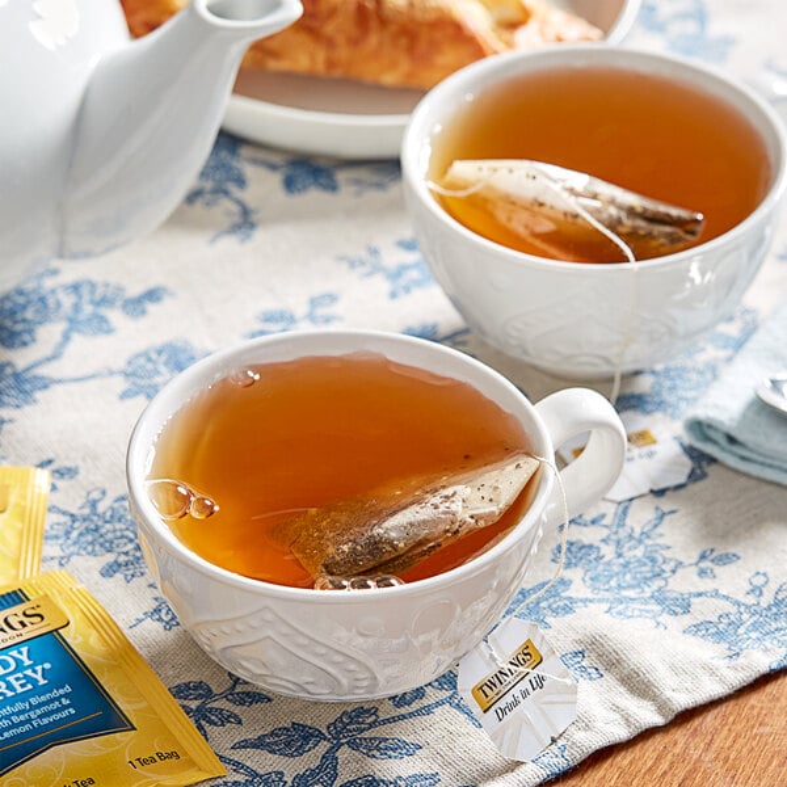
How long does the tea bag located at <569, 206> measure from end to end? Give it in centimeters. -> Maybe 7.5 cm.
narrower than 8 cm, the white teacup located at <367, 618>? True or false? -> False.
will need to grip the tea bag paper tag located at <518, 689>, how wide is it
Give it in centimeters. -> The tea bag paper tag located at <518, 689>: about 3.1 cm.
